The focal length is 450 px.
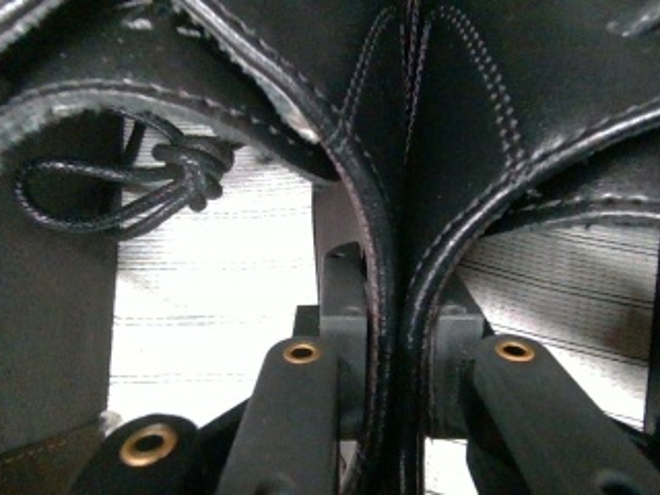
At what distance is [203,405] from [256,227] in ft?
0.27

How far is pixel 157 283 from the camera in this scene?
21.2 cm

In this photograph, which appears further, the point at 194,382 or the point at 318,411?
the point at 194,382

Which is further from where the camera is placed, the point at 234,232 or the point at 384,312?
the point at 234,232

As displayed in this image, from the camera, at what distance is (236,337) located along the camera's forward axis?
20.5cm

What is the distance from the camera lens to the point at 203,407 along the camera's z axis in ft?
0.66

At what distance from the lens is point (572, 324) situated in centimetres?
19.8

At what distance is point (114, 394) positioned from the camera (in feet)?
0.67

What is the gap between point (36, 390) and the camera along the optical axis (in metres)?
0.17

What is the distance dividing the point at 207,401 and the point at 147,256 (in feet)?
0.24

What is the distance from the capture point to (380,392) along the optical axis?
0.270 ft

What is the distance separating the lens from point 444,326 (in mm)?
81

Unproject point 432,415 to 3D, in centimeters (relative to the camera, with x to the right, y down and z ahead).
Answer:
(1.9, 3.2, 8.3)

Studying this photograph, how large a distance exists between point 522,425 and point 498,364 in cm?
1.4

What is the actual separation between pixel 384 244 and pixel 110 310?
0.17 m

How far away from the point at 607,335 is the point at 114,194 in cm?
22.7

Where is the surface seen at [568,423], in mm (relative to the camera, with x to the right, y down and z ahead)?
(32, 24, 59)

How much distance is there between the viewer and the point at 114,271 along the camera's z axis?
0.21 m

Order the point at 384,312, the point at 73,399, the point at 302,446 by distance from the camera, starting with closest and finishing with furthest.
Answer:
1. the point at 302,446
2. the point at 384,312
3. the point at 73,399

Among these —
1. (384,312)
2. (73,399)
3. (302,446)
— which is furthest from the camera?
(73,399)

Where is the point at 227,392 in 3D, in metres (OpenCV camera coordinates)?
(-0.045, 0.064, 0.200)

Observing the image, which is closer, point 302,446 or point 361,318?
point 302,446

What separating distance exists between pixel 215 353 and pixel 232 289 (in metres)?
0.03
